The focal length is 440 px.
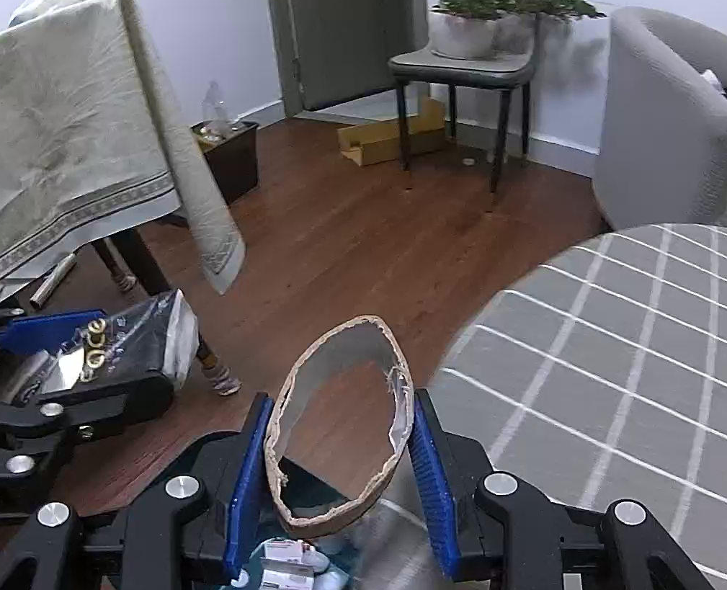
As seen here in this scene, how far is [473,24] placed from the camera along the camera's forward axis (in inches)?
43.18

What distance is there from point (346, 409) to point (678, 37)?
4.361 ft

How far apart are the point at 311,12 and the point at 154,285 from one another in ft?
6.540

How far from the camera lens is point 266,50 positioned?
197.3 cm

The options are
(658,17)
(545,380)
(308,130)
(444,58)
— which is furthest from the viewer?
(308,130)

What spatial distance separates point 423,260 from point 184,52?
1.414m

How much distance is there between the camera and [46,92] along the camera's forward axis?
350mm

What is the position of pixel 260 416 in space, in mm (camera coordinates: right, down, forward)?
(-26, 31, 109)

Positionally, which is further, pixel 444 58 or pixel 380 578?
pixel 444 58

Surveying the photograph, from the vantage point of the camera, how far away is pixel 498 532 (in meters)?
0.070

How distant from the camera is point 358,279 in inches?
42.93

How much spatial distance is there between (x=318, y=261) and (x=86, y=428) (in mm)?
1058

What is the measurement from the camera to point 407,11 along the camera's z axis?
231.2 centimetres

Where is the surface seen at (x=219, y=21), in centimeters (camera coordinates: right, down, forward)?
(-64.7, -125.7, 167.4)

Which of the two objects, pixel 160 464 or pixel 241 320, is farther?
pixel 241 320

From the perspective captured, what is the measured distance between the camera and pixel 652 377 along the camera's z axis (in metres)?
0.173

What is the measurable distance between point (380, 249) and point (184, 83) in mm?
1253

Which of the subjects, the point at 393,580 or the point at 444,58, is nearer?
the point at 393,580

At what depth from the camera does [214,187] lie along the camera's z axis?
1.794 feet

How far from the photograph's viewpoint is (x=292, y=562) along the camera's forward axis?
0.559m

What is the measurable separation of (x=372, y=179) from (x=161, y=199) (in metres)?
1.124

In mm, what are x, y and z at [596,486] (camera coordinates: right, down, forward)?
(88, 72, 138)

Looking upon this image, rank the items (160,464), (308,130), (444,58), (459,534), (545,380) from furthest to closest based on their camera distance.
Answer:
(308,130), (444,58), (160,464), (545,380), (459,534)
